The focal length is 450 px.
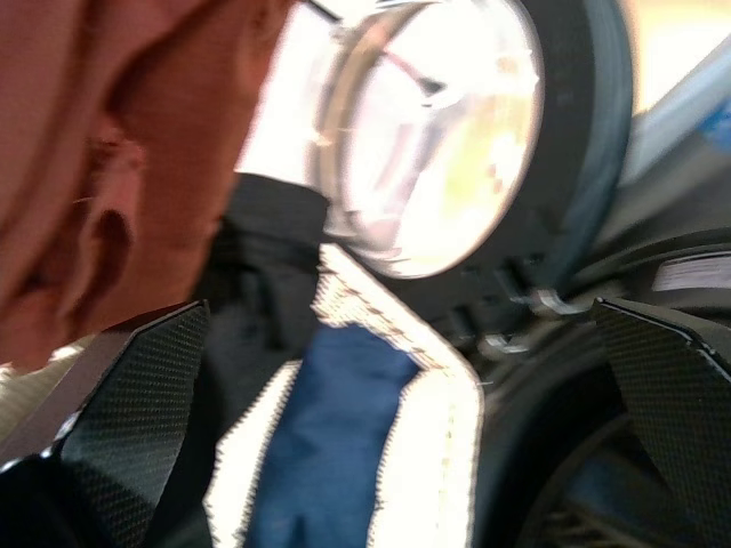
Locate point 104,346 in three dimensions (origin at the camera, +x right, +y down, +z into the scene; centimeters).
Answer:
(-4.4, 1.3, 7.6)

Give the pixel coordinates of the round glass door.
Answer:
(428, 127)

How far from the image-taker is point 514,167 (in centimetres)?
35.4

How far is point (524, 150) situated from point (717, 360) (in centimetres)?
30.7

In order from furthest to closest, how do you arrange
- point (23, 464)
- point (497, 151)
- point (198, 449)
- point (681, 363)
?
point (497, 151), point (198, 449), point (681, 363), point (23, 464)

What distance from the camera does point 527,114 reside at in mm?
343

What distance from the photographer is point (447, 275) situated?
1.328 ft

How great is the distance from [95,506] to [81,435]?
0.43 inches

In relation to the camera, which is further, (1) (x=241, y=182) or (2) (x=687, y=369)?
(1) (x=241, y=182)

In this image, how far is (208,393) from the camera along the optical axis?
0.853 ft

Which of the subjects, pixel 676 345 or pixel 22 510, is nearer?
pixel 22 510

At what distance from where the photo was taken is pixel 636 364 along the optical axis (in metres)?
0.088

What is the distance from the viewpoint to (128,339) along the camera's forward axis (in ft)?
0.252

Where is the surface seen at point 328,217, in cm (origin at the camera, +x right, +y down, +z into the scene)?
(-2.7, -4.3, 34.8)

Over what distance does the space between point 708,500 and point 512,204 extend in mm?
308

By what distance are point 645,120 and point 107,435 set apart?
0.380m

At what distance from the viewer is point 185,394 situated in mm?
94

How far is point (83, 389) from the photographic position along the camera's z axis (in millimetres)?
66
